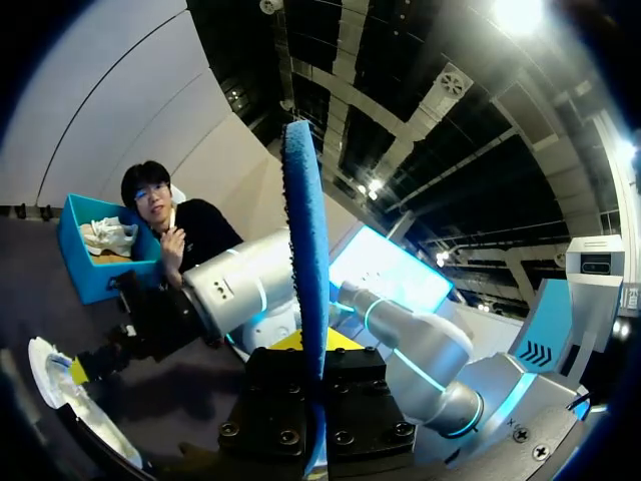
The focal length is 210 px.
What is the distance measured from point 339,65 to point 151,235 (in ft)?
14.494

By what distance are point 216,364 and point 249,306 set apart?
53.3 centimetres

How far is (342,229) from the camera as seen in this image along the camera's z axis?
7.542 ft

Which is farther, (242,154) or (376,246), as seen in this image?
(242,154)

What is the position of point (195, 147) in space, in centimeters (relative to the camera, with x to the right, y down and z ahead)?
(-139.0, -110.0, 191.6)

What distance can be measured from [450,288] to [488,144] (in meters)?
3.171

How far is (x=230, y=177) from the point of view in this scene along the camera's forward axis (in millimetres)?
2390

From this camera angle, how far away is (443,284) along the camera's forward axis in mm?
1477

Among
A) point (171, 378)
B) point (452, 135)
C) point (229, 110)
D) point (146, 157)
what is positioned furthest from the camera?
point (452, 135)

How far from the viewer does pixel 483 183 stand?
10.913 feet

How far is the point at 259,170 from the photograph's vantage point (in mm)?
2547

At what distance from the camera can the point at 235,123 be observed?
2.082 m

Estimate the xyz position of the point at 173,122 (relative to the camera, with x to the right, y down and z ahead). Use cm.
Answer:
(-140.1, -118.2, 142.9)

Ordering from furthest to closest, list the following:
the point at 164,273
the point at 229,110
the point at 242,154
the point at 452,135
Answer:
1. the point at 452,135
2. the point at 242,154
3. the point at 229,110
4. the point at 164,273

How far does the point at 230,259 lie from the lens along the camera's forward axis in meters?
0.246

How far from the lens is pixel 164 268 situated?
0.567 m

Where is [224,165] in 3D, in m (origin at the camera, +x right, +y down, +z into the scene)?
(-1.140, -0.962, 2.262)

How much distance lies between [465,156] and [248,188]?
13.208ft

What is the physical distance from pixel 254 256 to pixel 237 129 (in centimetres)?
250.5

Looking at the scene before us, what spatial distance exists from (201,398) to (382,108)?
4762 millimetres

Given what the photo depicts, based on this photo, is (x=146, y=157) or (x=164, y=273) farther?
(x=146, y=157)

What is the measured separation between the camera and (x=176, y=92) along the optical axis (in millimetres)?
1191

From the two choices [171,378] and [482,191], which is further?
[482,191]
